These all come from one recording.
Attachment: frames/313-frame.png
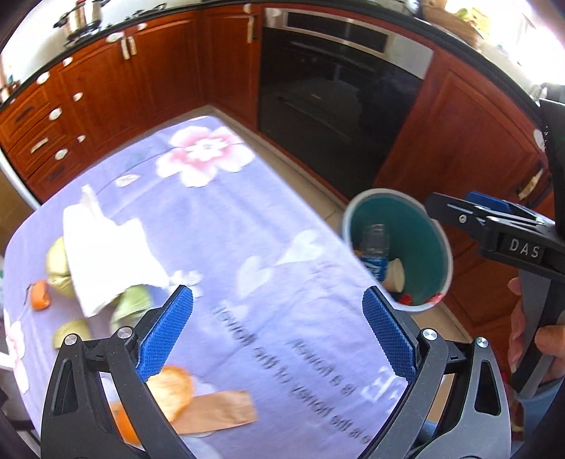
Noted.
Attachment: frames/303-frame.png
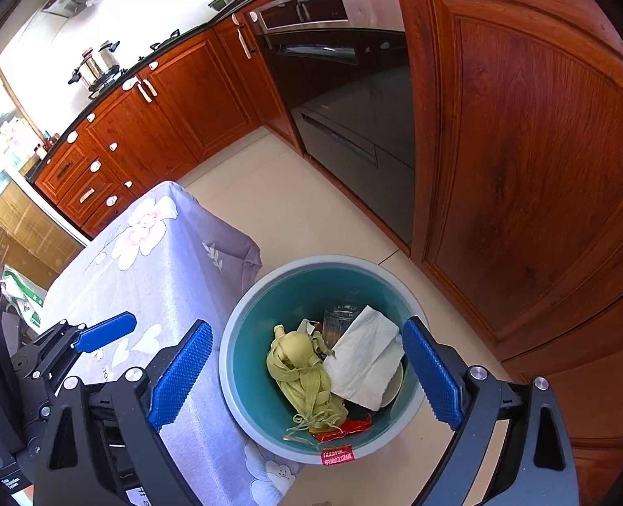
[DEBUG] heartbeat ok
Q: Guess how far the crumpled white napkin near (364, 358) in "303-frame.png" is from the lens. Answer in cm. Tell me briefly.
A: Looks like 31.3 cm.
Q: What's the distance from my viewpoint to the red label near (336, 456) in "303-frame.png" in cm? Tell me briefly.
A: Close to 17.8 cm.
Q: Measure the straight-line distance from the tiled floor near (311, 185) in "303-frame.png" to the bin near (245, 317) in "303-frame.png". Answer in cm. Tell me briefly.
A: 78.4 cm
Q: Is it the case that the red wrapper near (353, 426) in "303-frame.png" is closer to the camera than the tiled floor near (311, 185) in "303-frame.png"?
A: Yep
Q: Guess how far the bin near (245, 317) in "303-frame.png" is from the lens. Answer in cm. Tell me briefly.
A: Maybe 29.8 cm.
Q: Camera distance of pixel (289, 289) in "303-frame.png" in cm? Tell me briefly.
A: 32.5 cm.
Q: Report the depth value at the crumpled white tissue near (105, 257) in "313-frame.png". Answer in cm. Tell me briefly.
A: 15.4 cm, roughly.
